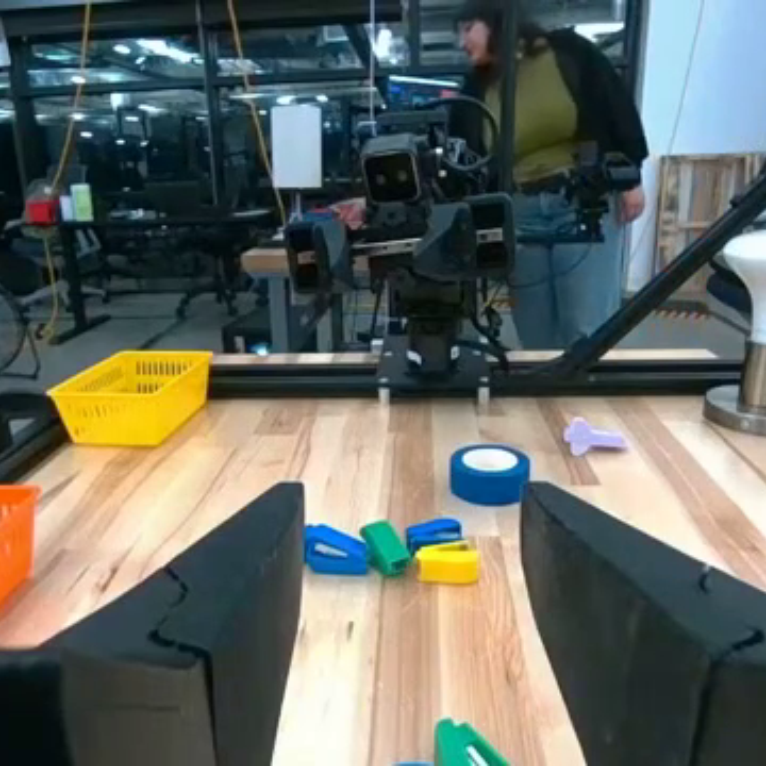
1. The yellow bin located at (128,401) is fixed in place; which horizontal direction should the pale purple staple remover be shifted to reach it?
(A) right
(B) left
B
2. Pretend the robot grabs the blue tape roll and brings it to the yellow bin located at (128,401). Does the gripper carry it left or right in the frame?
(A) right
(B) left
B
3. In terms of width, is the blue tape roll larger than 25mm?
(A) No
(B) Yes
B
